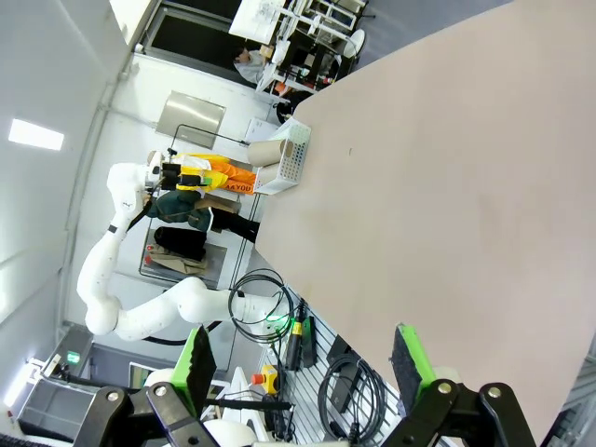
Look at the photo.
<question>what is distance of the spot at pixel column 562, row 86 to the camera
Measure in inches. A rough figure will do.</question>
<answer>11</answer>
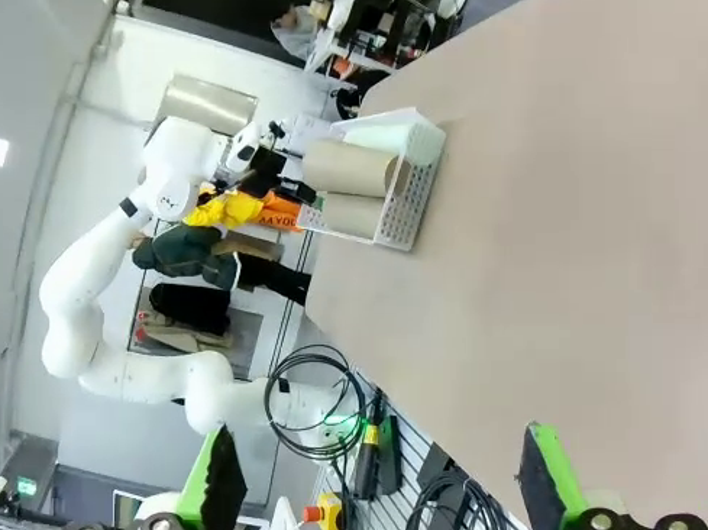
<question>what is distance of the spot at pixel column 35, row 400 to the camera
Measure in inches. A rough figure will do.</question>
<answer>158</answer>
